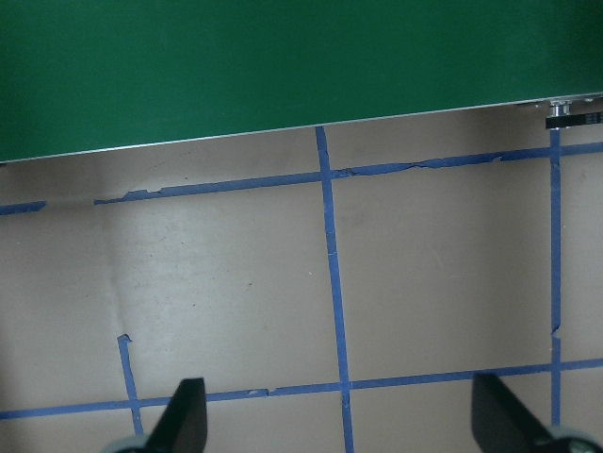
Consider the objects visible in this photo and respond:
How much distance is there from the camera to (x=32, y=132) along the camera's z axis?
1.270 feet

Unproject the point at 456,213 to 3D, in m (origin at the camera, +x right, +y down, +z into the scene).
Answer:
(0.161, -0.013, 0.466)

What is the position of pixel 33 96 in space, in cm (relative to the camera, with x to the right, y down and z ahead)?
(-24.0, -11.4, 38.3)

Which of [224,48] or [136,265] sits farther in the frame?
[136,265]

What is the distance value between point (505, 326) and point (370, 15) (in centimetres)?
35.5

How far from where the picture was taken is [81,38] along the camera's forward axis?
0.37 m

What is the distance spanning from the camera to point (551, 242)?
1.539ft

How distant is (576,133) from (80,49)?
0.48 metres

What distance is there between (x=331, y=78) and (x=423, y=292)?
0.25 m

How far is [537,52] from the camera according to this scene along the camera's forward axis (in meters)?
0.37

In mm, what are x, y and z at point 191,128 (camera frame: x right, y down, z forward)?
(-99, -85, 381)

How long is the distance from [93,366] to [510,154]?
51.8 centimetres

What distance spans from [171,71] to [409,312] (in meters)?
0.34

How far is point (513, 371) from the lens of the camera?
19.48 inches

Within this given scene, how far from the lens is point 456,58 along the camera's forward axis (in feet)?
1.22

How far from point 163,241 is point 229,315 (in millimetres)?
110

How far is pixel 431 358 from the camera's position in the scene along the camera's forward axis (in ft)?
1.62

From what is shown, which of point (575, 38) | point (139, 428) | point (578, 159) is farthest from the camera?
point (139, 428)

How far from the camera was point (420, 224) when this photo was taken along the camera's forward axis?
0.47m

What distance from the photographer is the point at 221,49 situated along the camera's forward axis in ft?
1.22

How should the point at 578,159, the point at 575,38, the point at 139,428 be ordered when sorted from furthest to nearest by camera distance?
the point at 139,428
the point at 578,159
the point at 575,38

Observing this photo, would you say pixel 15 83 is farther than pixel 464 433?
No

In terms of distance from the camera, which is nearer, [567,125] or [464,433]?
[567,125]
